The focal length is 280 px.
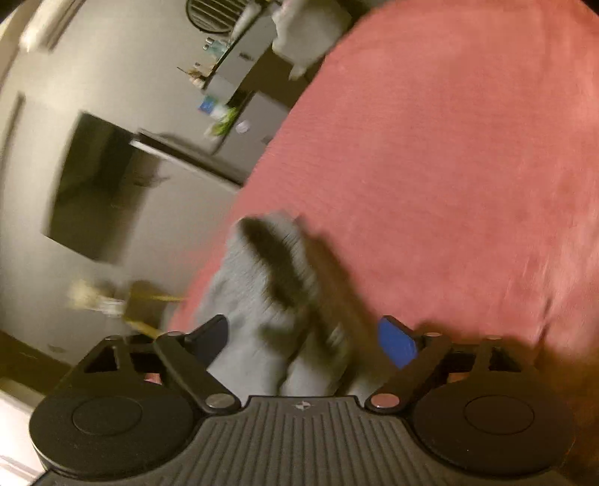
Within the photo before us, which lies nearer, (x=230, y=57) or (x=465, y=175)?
(x=465, y=175)

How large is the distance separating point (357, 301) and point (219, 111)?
1682mm

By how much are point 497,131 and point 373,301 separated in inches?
6.77

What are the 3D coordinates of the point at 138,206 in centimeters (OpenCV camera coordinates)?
(-120.9, -34.9, 174.0)

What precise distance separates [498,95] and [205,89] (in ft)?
4.973

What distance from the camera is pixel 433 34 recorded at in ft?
0.815

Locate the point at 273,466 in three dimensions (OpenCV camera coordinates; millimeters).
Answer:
(-6, 39, 40)

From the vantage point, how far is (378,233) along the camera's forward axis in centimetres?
23.9

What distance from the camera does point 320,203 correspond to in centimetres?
33.4

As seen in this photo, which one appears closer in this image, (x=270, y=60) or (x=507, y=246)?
(x=507, y=246)

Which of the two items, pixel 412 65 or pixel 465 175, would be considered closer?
pixel 465 175

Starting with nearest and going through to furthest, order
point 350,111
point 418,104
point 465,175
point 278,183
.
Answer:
point 465,175, point 418,104, point 350,111, point 278,183

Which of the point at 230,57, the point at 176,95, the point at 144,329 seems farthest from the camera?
the point at 144,329

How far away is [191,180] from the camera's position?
180.6 centimetres

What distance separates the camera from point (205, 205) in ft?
6.326

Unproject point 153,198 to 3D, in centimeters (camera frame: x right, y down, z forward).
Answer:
(-108.7, -40.2, 176.4)

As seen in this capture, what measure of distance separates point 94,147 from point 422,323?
207.8 cm

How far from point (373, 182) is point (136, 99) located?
1.827m

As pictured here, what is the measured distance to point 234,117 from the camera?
1.345 m

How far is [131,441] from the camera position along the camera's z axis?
39 mm

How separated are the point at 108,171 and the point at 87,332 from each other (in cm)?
152.7

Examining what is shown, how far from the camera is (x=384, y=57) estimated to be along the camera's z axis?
321mm

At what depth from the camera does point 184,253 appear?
6.659 ft
